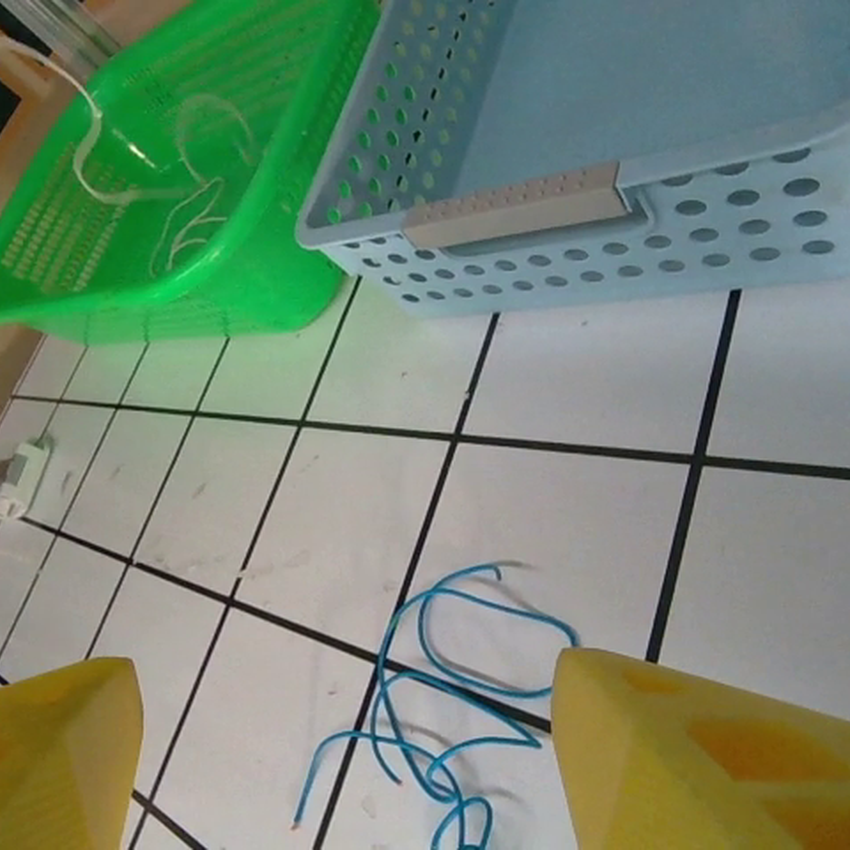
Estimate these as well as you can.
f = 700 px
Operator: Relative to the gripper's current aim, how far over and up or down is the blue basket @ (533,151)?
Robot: The lateral and vertical move bringing the gripper in line with the blue basket @ (533,151) is 10.2 cm to the right and 4.2 cm up.
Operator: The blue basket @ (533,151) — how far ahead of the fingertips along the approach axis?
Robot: The blue basket @ (533,151) lies ahead of the gripper tips, along the gripper axis, by 31.3 cm.
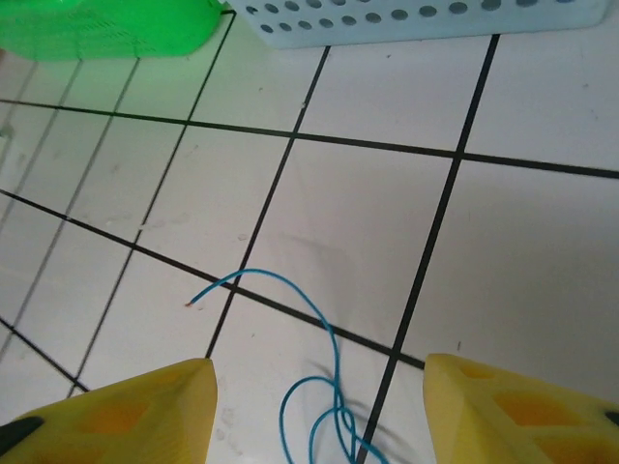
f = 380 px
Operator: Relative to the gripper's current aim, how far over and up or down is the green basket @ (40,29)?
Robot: The lateral and vertical move bringing the gripper in line with the green basket @ (40,29) is 22.8 cm to the left and 8.6 cm up.
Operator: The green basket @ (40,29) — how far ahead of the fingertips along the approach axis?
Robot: The green basket @ (40,29) lies ahead of the gripper tips, along the gripper axis, by 29.2 cm.
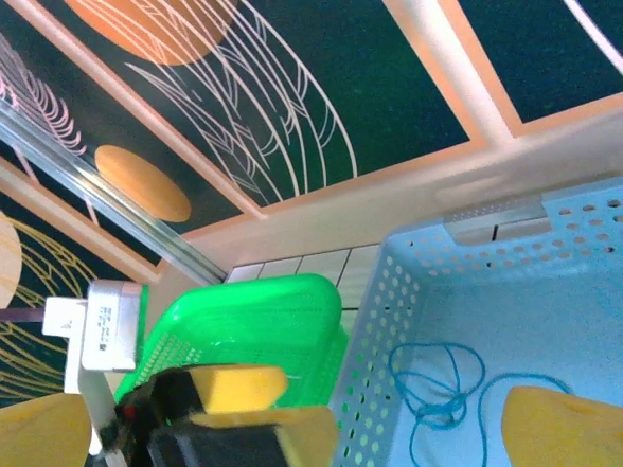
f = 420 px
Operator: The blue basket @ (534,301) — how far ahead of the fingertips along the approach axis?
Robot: The blue basket @ (534,301) lies ahead of the gripper tips, along the gripper axis, by 23.4 cm.
